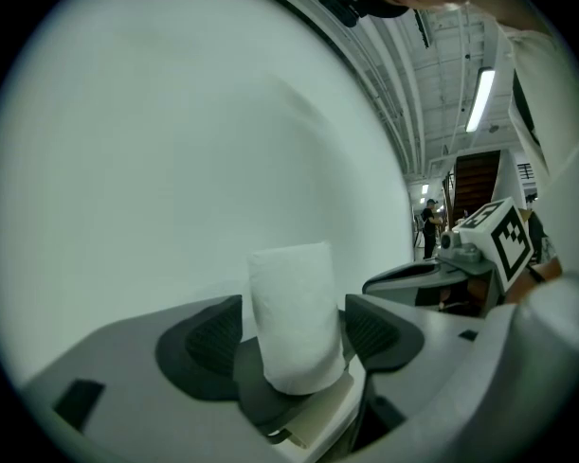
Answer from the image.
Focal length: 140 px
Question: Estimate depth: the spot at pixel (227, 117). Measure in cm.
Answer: 14 cm.

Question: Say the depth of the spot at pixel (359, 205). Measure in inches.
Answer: 15 in.

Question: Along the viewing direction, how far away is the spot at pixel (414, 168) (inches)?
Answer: 92 in.

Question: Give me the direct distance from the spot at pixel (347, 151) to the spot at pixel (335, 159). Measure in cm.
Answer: 11 cm.

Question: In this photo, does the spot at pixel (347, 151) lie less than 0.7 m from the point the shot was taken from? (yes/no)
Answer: Yes.

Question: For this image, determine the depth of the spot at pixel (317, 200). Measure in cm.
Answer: 25 cm.

